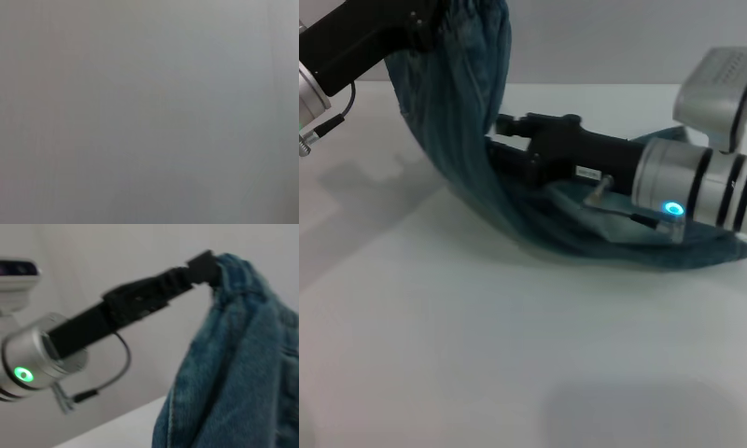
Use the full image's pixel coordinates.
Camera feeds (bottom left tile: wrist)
> How far into the scene is the spot at pixel (92, 417), counting from the camera, in cm?
96.6 cm.
> Give the depth of the spot at pixel (29, 233) relative to the camera. (Unit: cm)
91.6 cm.
> Which is nearer in depth, the spot at pixel (26, 236) or the spot at pixel (145, 426)?
The spot at pixel (145, 426).
> How far would I have to move to get from the spot at pixel (145, 426) to the spot at pixel (92, 417) in a straight line, in cm?
42.2 cm.
> farther from camera: the spot at pixel (201, 311) or the spot at pixel (153, 413)?
The spot at pixel (153, 413).
